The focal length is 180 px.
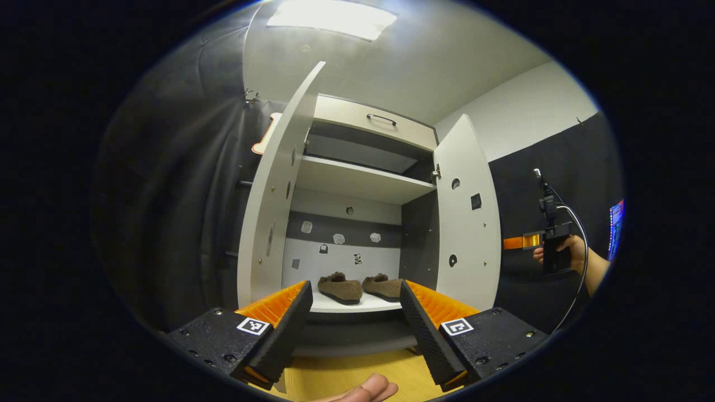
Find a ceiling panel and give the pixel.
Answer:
(332, 17)

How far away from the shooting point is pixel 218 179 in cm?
60.1

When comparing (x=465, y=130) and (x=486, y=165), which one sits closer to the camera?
(x=486, y=165)

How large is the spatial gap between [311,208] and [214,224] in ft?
1.436

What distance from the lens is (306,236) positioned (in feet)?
2.134

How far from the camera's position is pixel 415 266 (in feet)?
1.990

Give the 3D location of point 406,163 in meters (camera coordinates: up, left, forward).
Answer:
(0.204, -0.211, 0.739)

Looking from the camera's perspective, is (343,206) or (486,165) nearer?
(486,165)

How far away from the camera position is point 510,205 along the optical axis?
0.837 meters

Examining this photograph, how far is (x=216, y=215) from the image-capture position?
576 millimetres

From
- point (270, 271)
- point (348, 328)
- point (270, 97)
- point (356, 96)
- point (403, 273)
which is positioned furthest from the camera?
point (356, 96)

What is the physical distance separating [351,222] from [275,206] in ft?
1.635

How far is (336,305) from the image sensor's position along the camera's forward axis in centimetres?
40.3

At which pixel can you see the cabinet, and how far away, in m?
[357, 184], 0.628 m

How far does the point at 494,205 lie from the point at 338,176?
47.0 cm

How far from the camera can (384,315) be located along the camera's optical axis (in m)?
0.630

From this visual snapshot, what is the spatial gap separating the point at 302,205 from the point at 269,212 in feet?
1.621

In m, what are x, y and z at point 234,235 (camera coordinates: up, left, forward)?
(-0.140, 0.504, 0.598)

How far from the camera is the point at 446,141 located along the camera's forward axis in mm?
540
